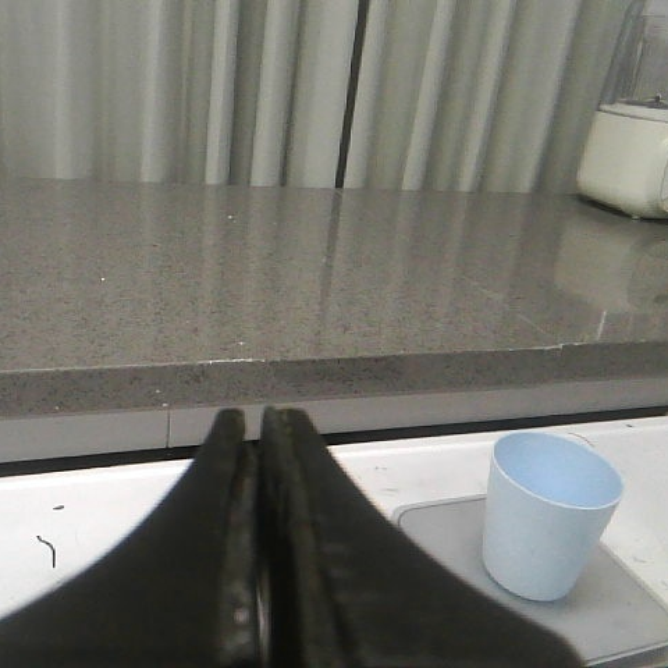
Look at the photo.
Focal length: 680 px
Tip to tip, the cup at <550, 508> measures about 10.1 cm.
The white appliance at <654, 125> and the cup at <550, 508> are 95.1 cm apart.
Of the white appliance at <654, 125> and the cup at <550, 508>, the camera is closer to the cup.
